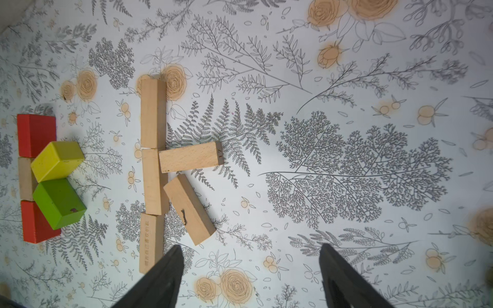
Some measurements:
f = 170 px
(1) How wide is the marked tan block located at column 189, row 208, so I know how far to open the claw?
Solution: 0.030 m, roughly.
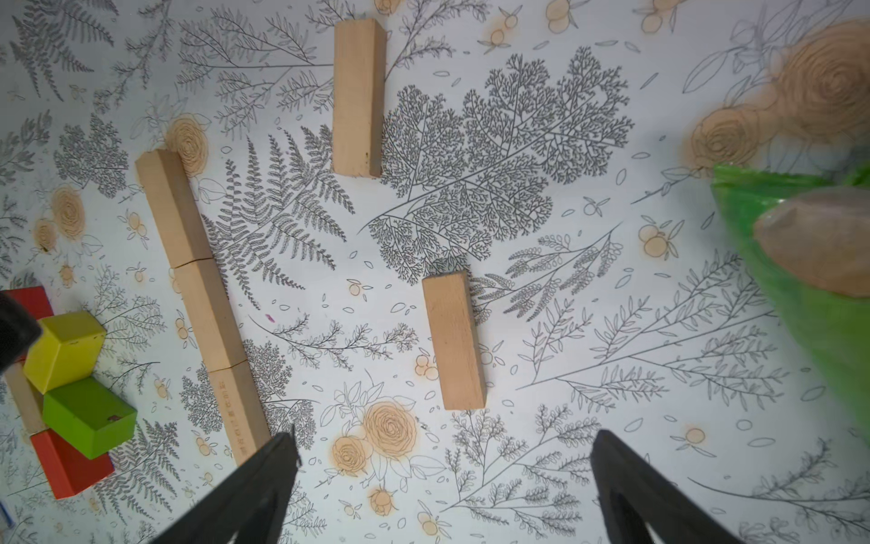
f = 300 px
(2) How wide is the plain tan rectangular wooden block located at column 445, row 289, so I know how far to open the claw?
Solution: 0.027 m, roughly.
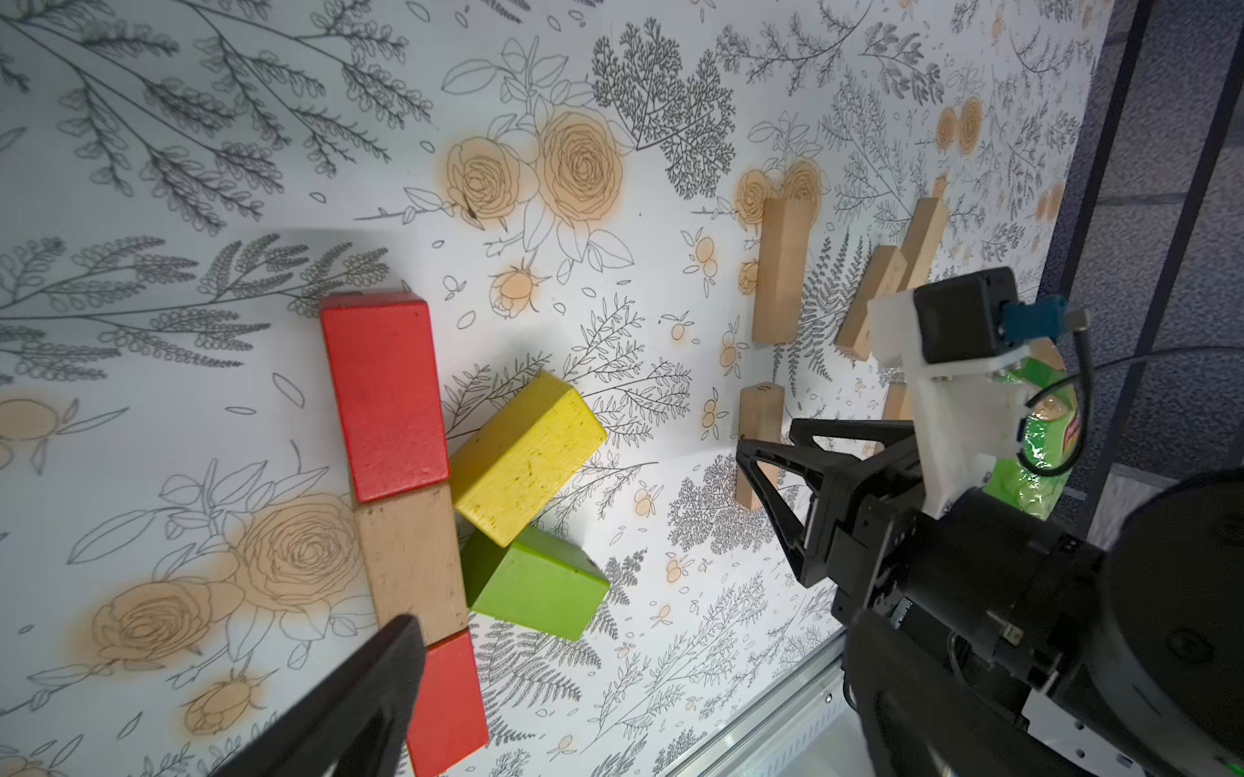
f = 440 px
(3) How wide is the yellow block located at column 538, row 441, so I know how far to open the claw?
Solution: 0.039 m, roughly.
